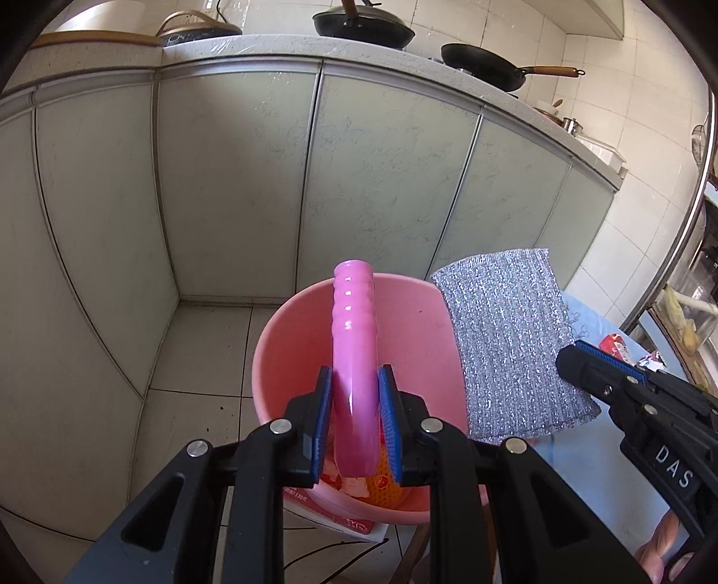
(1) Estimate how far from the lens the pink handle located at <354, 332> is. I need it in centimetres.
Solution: 13.0 cm.
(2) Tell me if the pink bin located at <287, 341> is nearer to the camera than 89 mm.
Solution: No.
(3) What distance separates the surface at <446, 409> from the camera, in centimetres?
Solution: 30.1 cm.
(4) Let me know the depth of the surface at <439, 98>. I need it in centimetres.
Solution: 48.7 cm.
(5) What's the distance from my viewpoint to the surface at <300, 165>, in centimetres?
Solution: 56.9 cm.
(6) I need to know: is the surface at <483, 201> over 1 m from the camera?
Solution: No.
